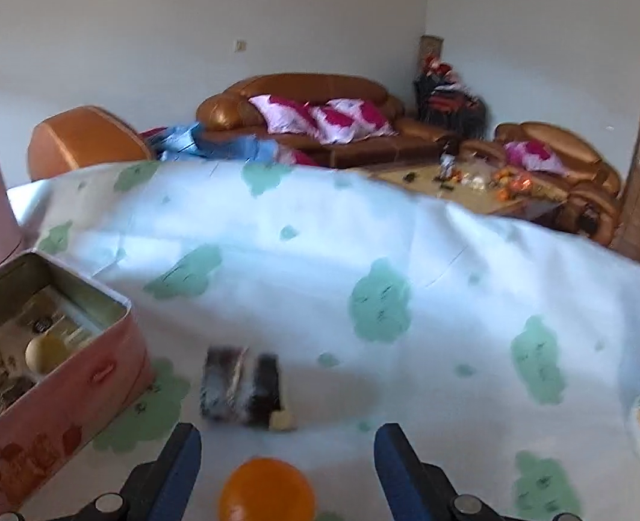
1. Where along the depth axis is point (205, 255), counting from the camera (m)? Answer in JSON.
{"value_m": 0.285}
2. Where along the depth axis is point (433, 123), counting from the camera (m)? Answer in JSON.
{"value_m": 3.630}
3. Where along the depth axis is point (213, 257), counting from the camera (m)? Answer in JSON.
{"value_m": 0.284}
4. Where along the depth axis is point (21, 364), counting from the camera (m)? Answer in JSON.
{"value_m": 0.178}
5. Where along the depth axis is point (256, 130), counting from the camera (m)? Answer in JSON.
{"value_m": 2.255}
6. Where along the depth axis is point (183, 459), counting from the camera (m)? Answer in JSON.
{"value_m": 0.083}
